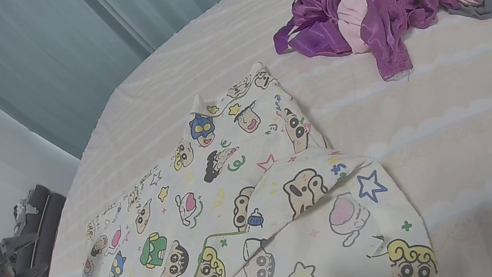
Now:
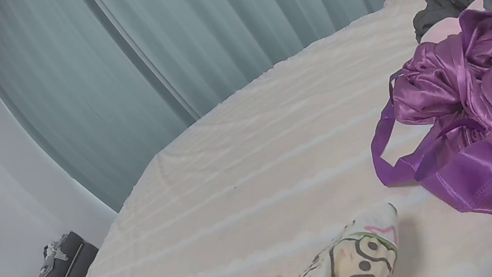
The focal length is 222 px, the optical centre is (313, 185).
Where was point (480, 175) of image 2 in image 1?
[318, 39]
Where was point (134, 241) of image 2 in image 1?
[113, 144]
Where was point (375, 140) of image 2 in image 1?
[276, 35]
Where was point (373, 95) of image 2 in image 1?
[289, 12]
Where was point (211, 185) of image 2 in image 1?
[177, 83]
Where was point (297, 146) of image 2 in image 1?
[237, 47]
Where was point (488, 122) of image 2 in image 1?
[331, 16]
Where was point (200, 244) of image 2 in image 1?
[172, 113]
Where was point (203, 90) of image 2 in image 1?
[158, 23]
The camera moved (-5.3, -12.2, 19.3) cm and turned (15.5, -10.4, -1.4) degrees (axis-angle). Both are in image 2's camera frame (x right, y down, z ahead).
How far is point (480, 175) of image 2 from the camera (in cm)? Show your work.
Same point in image 1: (318, 39)
Lens distortion: too large to triangulate
Depth by eye ≈ 13.5 cm
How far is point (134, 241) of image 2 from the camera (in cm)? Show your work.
Same point in image 1: (113, 144)
Lens distortion: too large to triangulate
Depth by eye ≈ 46.7 cm
